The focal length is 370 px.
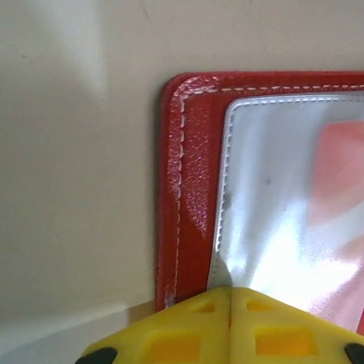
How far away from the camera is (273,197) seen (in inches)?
3.33

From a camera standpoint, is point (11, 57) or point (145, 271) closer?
point (11, 57)

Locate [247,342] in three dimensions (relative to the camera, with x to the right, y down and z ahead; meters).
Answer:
(0.012, 0.029, 0.065)

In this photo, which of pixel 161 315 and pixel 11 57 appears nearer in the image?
pixel 11 57

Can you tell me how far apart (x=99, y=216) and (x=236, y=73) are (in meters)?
0.04

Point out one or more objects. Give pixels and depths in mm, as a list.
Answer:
- card holder (189,180): 73 mm

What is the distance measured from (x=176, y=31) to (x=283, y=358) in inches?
2.27

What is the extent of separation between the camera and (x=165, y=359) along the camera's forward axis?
0.07m

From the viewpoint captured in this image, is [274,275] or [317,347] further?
[274,275]

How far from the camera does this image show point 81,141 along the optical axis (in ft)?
0.20

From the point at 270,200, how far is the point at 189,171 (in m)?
0.02

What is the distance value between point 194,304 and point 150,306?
0.42 inches

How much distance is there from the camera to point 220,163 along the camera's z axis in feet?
0.24

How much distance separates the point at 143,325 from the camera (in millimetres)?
74

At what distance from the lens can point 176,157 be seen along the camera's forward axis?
70 mm

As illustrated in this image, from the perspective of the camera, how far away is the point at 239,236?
8.5 centimetres

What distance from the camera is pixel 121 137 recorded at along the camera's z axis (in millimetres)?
65

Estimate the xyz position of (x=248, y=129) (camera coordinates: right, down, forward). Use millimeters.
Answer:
(14, -11, 74)
